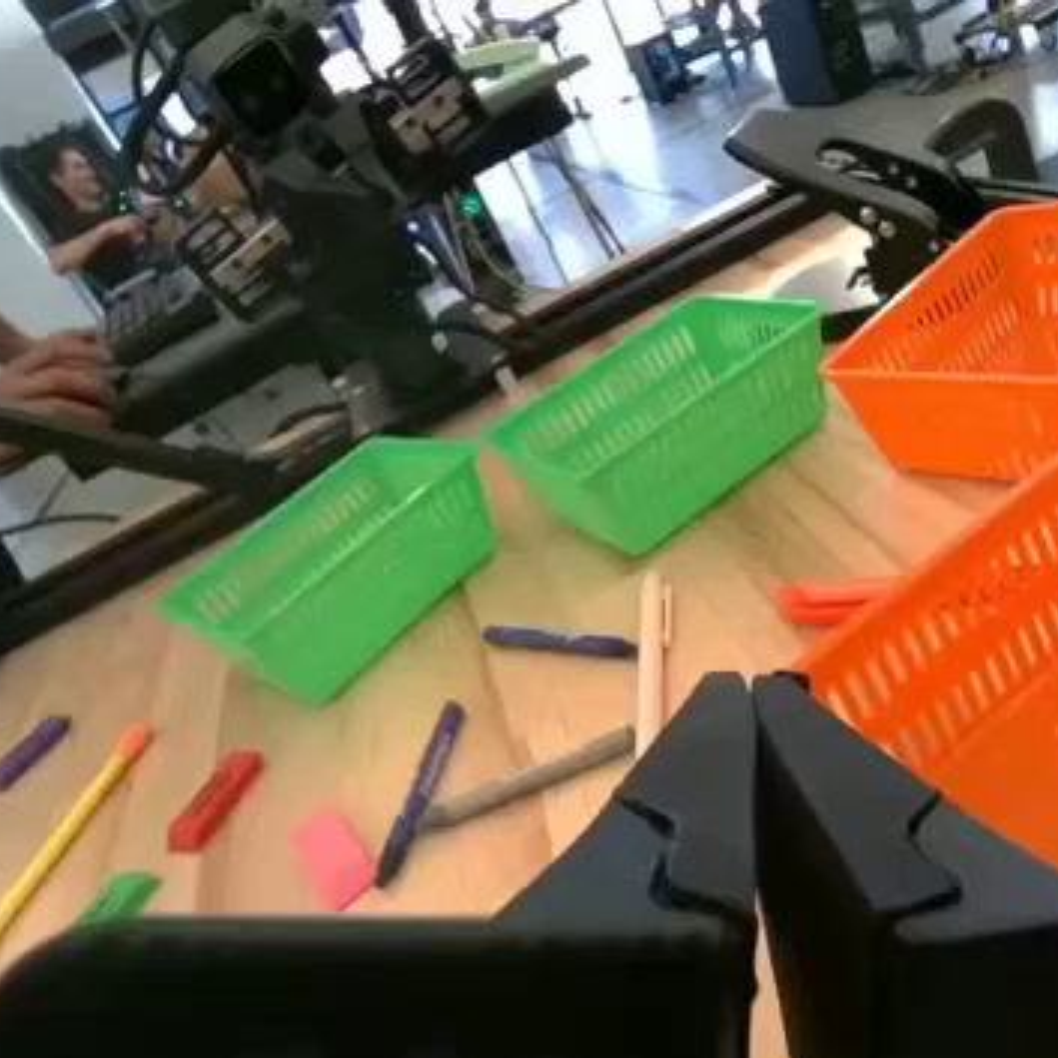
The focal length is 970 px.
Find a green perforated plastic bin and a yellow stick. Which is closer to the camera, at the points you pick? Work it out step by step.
Green perforated plastic bin: pixel (343, 567), depth ≈ 44.4 cm
Yellow stick: pixel (136, 738), depth ≈ 49.3 cm
Comparison: 44.4 < 49.3
Closer to the camera: green perforated plastic bin
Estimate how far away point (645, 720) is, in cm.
35.4
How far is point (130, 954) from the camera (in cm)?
3.4
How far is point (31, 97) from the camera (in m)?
3.932
